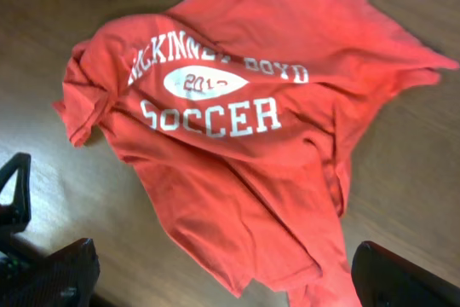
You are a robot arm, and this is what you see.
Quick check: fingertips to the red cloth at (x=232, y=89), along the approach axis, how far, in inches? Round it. 14 in from the fingertips.
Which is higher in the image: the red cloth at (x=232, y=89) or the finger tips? In the image, the red cloth at (x=232, y=89) appears higher than the finger tips.
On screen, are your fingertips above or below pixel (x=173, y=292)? In the photo, the fingertips are above pixel (x=173, y=292).
